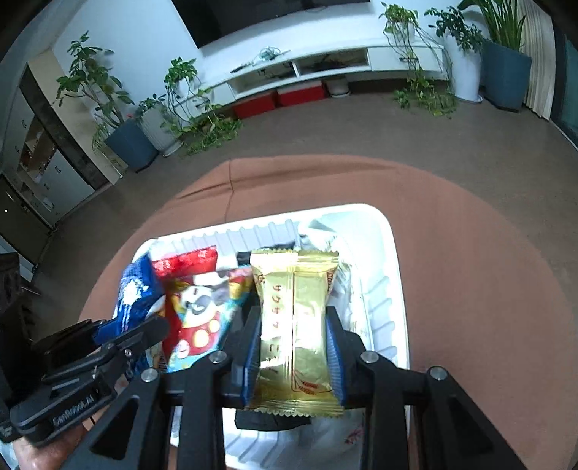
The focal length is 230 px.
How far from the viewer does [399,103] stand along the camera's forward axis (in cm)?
127.5

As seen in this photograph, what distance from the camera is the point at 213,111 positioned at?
162.7 centimetres

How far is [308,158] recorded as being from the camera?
0.277 m

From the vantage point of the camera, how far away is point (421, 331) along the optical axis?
0.135 m

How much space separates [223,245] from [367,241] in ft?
0.431

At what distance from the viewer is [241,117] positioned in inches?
70.38

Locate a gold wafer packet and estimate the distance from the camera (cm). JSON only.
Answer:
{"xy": [294, 314], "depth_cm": 10.8}

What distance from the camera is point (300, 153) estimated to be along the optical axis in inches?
47.83

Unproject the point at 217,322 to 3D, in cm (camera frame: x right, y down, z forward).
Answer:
(-4.2, 5.1, 12.5)

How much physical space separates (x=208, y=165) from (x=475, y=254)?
63.26 inches

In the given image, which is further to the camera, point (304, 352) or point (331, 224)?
point (331, 224)

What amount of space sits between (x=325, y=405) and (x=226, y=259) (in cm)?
16.4

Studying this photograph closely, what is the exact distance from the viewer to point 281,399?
8.4 centimetres

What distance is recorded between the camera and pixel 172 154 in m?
1.946

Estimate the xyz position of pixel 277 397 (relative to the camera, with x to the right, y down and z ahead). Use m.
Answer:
(-0.005, 0.071, 0.085)

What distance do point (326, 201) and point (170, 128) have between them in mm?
2114

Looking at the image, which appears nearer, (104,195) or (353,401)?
(353,401)

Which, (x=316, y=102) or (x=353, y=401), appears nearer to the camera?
(x=353, y=401)
